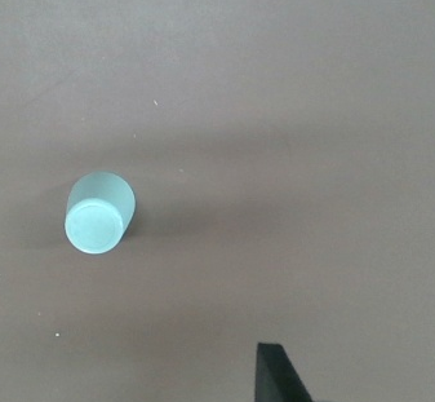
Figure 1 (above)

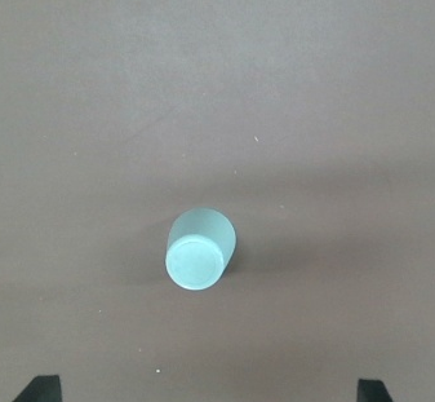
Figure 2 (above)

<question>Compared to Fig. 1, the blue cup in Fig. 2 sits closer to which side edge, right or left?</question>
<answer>right</answer>
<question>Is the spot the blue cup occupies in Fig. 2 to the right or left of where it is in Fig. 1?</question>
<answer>right</answer>
